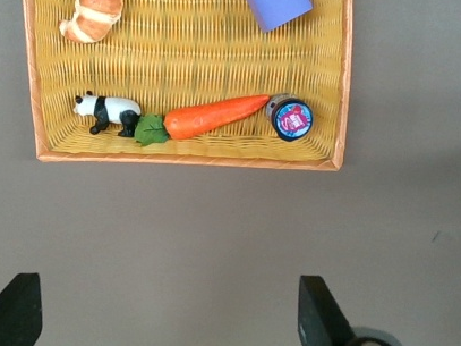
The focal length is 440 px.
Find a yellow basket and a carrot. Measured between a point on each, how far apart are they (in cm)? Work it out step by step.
Yellow basket: at (187, 44), depth ~ 59.8 cm
Carrot: at (189, 121), depth ~ 58.4 cm
Offset across the image ~ 10.5 cm
Depth offset = 59.8 - 58.4 = 1.4 cm
Distance = sqrt(offset across the image**2 + depth offset**2) = sqrt(10.5**2 + 1.4**2) = 10.6 cm
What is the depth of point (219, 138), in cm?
60.4
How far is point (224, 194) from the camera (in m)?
0.637
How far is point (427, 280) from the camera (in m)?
0.652
